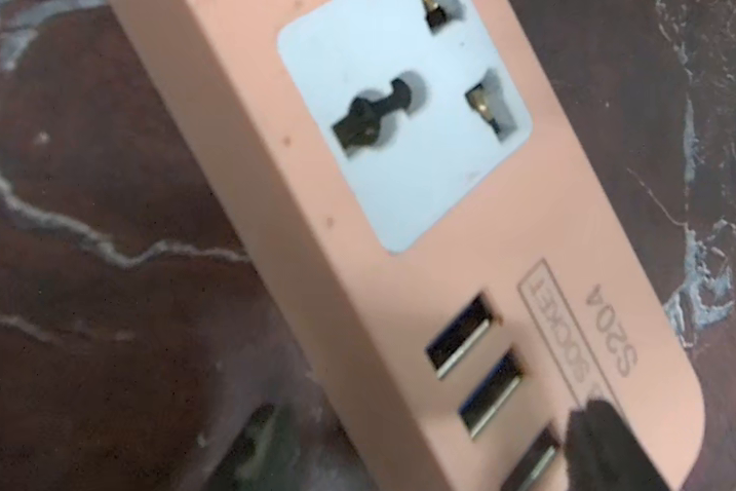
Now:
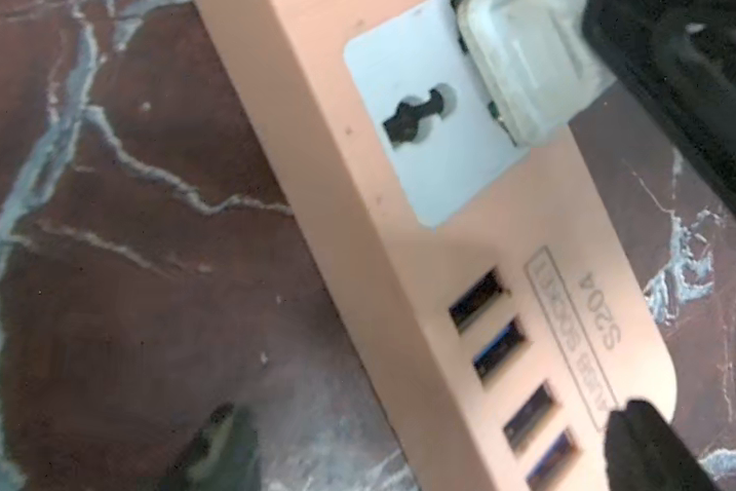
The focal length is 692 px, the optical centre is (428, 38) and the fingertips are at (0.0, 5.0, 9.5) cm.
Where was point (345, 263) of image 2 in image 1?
[298, 307]
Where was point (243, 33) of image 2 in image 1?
[157, 32]
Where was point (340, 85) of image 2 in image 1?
[273, 82]
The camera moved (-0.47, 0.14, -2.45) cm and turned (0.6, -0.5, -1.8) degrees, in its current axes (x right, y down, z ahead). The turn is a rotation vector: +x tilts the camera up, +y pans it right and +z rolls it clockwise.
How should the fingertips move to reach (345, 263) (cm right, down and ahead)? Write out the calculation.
Match in image 1: (298, 307)
Lens distortion: small
Corrected for the turn = (298, 307) rotated by (-0.6, 0.5, 1.8) degrees = (295, 311)
Shift in x = 295 - 345 = -50 px
Pixels from centre = 295 - 428 = -133 px
Depth = (focal length * move right - pixels from centre * move ahead) / shift = (692 * (-0.47) - (-133) * (-2.45)) / (-50) = (-325.24 - 325.85) / (-50) = -651.09 / (-50) = 13.0 cm
Right of the camera ≈ -1.6 cm
Down from the camera ≈ 4.0 cm
Offset = (right, down, depth) - fingertips = (-1.6, 4.0, 13.0) - (0.0, 5.0, 9.5) = (-1.6, -1.0, 3.5) cm
Between the fingers? no
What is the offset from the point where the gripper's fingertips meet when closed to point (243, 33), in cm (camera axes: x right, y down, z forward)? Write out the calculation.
Match in image 1: (157, 32)
Lens distortion: small
Corrected for the turn = (157, 32) rotated by (-0.6, 0.5, 1.8) degrees = (164, 31)
Shift in x = 164 - 243 = -79 px
Pixels from centre = 164 - 428 = -264 px
Depth = (focal length * move right - pixels from centre * move ahead) / shift = (692 * (-0.47) - (-264) * (-2.45)) / (-79) = (-325.24 - 646.8) / (-79) = -972.04 / (-79) = 12.3 cm
Right of the camera = (x - centre x) * depth / focal length = (243 - 428) * 12.3 / 692 = -3.3 cm
Down from the camera = (y - centre y) * depth / focal length = (33 - 38) * 12.3 / 692 = -0.1 cm
Offset = (right, down, depth) - fingertips = (-3.3, -0.1, 12.3) - (0.0, 5.0, 9.5) = (-3.3, -5.1, 2.8) cm
Between the fingers? no
